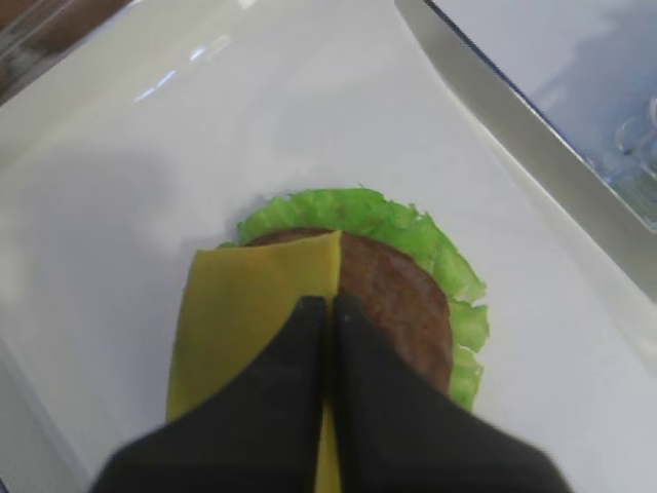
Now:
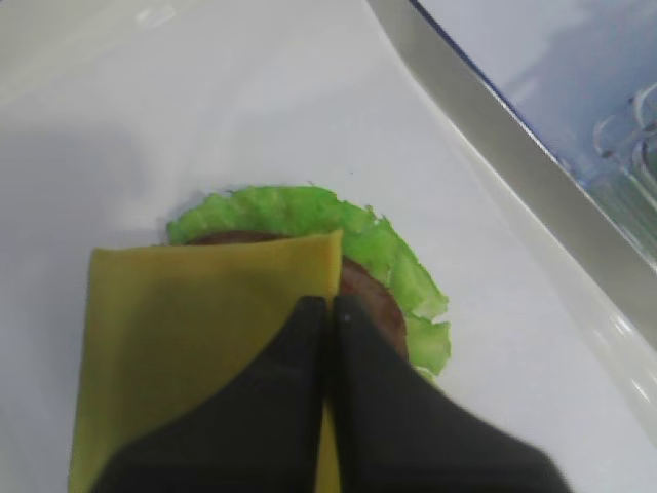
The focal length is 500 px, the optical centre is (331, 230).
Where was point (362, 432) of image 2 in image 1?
on the gripper
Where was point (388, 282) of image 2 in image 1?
[431, 271]
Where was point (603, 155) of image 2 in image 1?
[625, 153]
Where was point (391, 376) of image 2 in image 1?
on the gripper
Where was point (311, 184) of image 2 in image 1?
[361, 186]
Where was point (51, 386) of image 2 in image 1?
[139, 366]
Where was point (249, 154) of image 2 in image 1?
[303, 162]
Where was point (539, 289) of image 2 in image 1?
[570, 277]
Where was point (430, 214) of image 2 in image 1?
[467, 211]
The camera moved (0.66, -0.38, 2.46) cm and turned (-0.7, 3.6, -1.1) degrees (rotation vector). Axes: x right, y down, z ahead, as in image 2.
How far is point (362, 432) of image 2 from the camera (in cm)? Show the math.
In image 1: it moves with the camera, so can't triangulate
Depth ≈ 6.1 cm
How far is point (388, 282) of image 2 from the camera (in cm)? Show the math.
In image 1: (431, 271)
Lens distortion: small
With the camera's turn undone = (431, 271) rotated by (0.7, -3.6, 1.1) degrees = (398, 266)
Parallax in y = 266 - 282 = -16 px
Pixels from centre = 266 - 230 = 36 px
Depth = (focal length × move down - pixels from centre × move ahead) / parallax = (500 × (-0.38) - 36 × 2.46) / (-16) = (-190 - 88.56) / (-16) = -278.56 / (-16) = 17.4 cm
